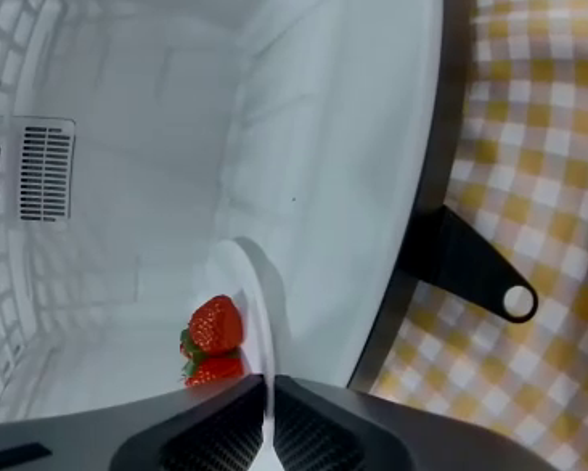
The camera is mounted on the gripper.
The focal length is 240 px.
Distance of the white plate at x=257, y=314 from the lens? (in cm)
12.5 cm

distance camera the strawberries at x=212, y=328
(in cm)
12.4 cm

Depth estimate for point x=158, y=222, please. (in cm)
22.3 cm

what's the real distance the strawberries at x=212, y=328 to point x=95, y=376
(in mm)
162 mm

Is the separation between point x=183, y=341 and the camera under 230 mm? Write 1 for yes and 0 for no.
1

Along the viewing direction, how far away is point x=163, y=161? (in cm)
21.2 cm

